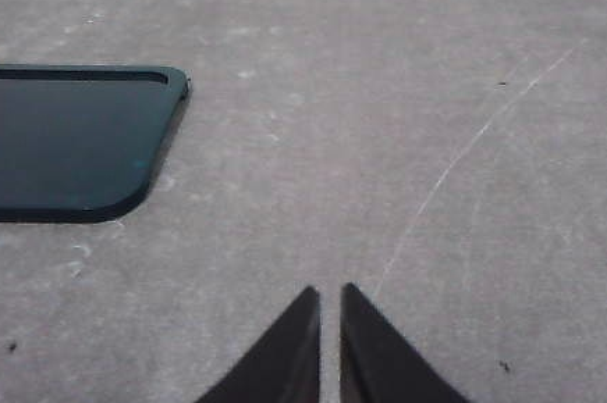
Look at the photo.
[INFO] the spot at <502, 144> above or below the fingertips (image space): above
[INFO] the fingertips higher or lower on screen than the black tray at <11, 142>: lower
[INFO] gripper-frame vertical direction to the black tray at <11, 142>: down
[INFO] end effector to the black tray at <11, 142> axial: 9 in
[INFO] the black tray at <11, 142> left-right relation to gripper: left
